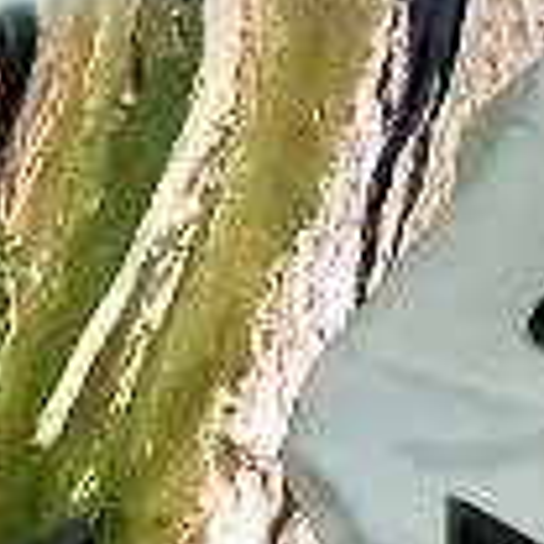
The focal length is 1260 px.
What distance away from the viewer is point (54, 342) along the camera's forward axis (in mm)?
360

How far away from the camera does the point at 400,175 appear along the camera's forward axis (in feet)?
1.303

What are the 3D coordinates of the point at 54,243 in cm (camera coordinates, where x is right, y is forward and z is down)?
(-6.2, 36.1, -0.8)

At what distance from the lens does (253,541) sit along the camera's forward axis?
375 mm

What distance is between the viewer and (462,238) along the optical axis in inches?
15.35

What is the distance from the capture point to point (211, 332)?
0.375 meters

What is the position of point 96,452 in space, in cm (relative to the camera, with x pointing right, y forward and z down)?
(-5.1, 36.2, 5.2)

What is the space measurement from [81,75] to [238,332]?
0.288ft

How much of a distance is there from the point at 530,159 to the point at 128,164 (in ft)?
0.412

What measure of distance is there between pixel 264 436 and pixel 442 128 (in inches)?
4.46

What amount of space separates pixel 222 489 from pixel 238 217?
82mm

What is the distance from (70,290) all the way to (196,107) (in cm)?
6.7

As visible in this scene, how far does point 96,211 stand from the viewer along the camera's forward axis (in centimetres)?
36.6

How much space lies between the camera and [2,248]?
0.356 metres

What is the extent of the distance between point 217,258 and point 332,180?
0.145ft

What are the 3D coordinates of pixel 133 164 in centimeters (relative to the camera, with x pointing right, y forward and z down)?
(-4.1, 37.1, -3.1)

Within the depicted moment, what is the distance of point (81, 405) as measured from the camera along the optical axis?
1.186 feet

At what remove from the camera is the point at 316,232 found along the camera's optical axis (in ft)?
1.271
